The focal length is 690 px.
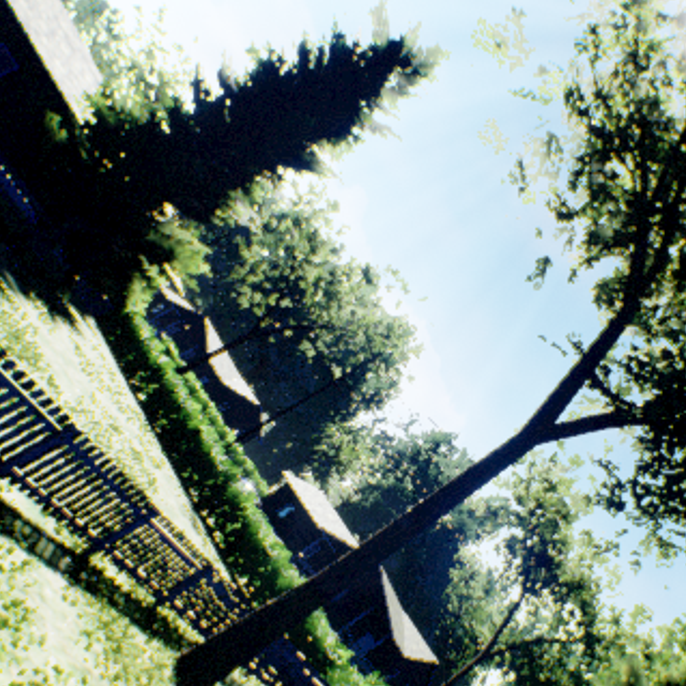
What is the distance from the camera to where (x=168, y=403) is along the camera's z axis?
34.0 m

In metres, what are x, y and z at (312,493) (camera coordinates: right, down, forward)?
(-2.60, 14.97, 66.63)

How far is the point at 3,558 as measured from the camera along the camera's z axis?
874 cm

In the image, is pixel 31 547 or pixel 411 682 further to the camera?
pixel 411 682

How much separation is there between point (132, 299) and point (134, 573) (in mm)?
21453

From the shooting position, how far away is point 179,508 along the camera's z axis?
2470 centimetres

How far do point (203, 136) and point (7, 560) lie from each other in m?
25.1

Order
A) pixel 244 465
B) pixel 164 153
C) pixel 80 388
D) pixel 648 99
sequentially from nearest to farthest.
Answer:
1. pixel 648 99
2. pixel 80 388
3. pixel 164 153
4. pixel 244 465

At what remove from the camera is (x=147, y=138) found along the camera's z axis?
99.1 feet

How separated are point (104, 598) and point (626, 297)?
13.3 metres

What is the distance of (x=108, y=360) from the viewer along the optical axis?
32.7 m

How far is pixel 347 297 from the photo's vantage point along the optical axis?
60.1m

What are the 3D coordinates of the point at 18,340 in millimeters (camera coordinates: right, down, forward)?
(-7430, 100, 17279)

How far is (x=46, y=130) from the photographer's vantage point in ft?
100.0

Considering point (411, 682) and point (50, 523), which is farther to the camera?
point (411, 682)

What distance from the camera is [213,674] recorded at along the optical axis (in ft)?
39.9

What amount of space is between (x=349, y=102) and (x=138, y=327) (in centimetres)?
1588

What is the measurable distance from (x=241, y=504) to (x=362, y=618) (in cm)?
3059

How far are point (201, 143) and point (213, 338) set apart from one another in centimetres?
4938

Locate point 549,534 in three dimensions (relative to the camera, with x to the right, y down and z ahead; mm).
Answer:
(13237, 12245, 41316)

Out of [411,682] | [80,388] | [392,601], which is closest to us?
[80,388]

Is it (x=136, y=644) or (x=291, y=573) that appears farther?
(x=291, y=573)

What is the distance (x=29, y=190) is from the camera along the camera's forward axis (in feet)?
111
